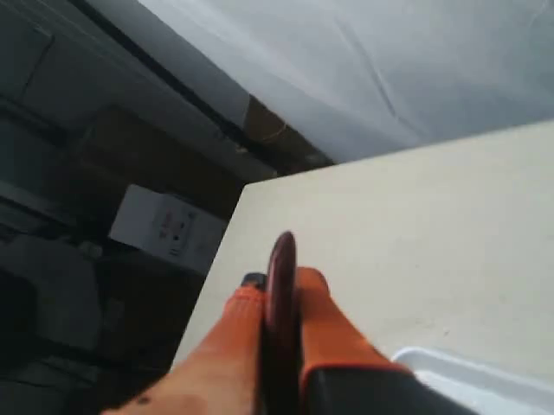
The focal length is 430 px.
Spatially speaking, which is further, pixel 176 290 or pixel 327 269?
pixel 176 290

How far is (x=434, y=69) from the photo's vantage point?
0.547 m

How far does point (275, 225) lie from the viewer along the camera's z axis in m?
0.638

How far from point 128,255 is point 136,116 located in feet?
1.678

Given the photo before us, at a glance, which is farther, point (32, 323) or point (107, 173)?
point (107, 173)

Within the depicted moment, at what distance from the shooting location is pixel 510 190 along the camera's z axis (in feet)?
1.252

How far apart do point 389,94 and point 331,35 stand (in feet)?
0.400

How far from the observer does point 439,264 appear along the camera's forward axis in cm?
39.4

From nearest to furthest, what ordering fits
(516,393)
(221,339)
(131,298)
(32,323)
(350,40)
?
(221,339) < (516,393) < (350,40) < (32,323) < (131,298)

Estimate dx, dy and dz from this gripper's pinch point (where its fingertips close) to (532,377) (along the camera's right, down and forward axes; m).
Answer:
(0.172, 0.093, 0.170)

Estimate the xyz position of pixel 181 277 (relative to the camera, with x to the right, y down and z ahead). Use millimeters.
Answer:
(-339, 318, 1534)

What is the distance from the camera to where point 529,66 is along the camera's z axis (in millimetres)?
497

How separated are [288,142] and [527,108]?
386mm

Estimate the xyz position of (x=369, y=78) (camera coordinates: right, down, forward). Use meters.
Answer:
(0.130, -0.155, 0.597)

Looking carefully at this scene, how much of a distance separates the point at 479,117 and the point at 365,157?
208 mm

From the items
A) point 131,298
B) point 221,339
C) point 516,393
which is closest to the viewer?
point 221,339

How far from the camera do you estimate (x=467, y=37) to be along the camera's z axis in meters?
0.492

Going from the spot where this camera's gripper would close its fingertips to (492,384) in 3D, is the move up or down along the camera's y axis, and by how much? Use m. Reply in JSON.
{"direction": "down", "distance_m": 0.104}

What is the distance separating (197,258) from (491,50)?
3.640ft

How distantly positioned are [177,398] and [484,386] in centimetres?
31.6

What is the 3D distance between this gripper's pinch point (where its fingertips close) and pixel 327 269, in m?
0.392

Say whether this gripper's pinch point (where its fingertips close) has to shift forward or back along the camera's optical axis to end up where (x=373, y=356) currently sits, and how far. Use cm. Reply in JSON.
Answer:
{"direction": "back", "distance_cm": 4.6}

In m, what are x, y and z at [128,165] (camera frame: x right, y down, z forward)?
(-0.525, -0.085, 1.527)

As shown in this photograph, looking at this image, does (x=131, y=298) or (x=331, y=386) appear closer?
(x=331, y=386)

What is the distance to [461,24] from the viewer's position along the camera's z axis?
1.578 ft

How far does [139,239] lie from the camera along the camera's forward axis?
4.295 ft

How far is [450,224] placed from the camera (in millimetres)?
408
